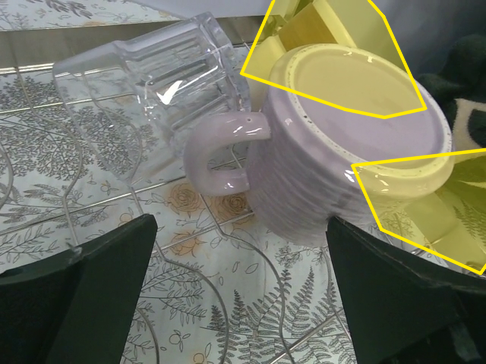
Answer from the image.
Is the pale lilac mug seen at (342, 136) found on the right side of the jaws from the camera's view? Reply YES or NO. YES
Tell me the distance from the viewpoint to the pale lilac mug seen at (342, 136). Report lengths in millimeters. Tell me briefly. Depth: 128 millimetres.
